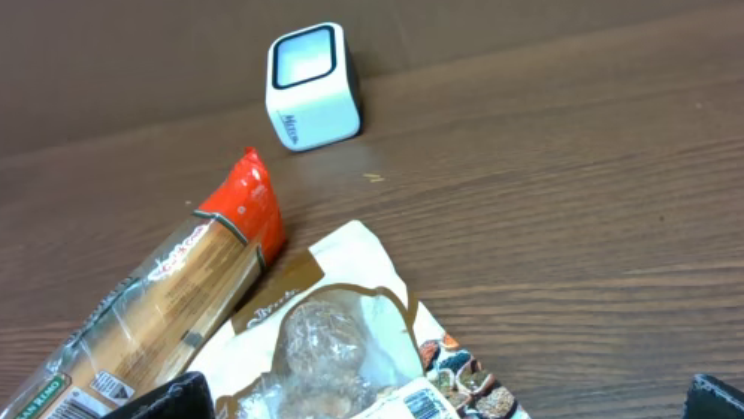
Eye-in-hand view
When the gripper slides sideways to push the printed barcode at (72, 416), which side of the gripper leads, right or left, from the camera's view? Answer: left
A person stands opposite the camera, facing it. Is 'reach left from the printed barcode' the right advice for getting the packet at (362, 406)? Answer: yes
